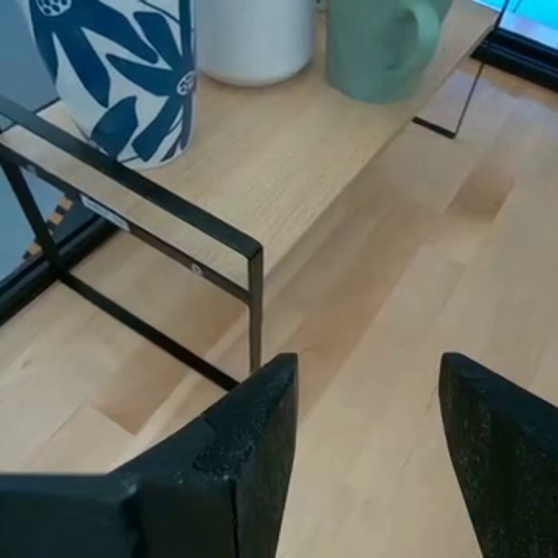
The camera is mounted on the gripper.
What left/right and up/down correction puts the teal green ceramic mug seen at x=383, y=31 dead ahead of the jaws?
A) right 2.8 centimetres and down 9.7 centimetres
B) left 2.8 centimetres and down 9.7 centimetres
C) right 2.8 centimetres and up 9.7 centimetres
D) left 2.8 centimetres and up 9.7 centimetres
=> C) right 2.8 centimetres and up 9.7 centimetres
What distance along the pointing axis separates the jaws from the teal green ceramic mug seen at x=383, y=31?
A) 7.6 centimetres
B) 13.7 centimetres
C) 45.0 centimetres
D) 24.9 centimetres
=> D) 24.9 centimetres
